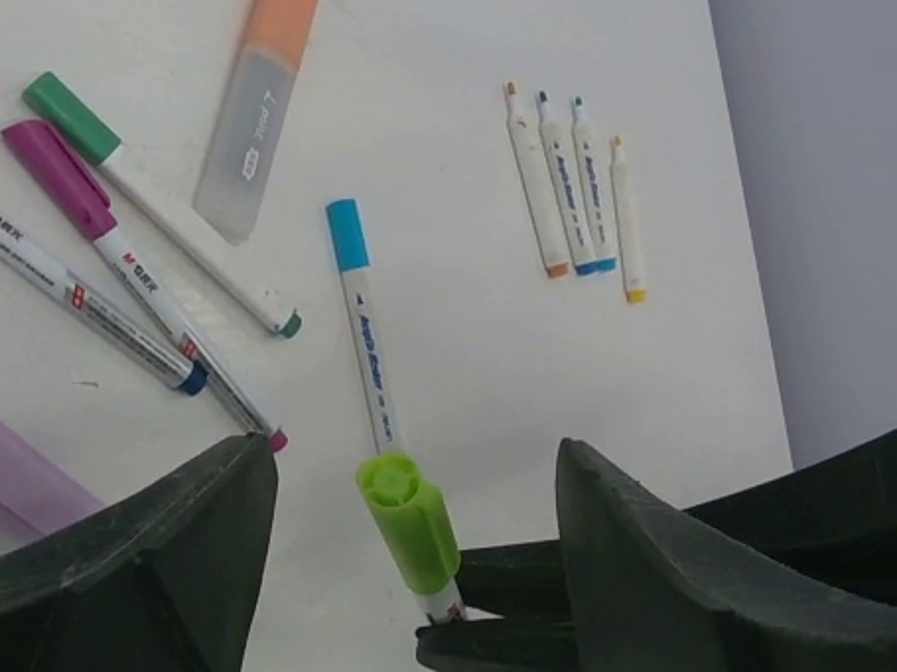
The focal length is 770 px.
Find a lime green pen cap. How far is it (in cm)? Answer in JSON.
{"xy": [409, 507], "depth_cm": 14.1}
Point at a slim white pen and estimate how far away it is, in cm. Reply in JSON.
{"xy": [556, 140], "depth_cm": 45.8}
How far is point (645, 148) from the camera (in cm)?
54.9
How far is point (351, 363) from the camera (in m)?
0.333
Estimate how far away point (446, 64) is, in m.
0.401
